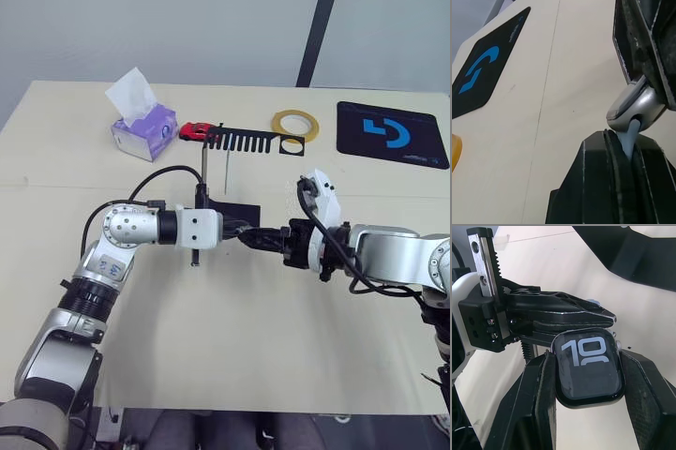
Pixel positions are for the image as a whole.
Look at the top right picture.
From the lens, the pale blue-grey strap at (631,136) is about 2.9 inches away.
distance from the pale blue-grey strap at (631,136) to the point at (478,43) is roughly 29.0 inches
Of the point at (478,43) and the point at (607,149), the more distant from the viewpoint is the point at (478,43).
The z-distance from the camera to the point at (586,170) is 2.6 inches.
Measured from the camera, the point at (523,90) sits behind the point at (564,111) by 4.2 inches.
